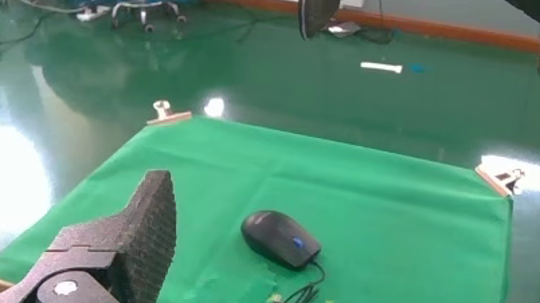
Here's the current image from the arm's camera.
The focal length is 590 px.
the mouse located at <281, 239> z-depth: 70 cm
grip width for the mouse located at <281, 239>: 6 cm
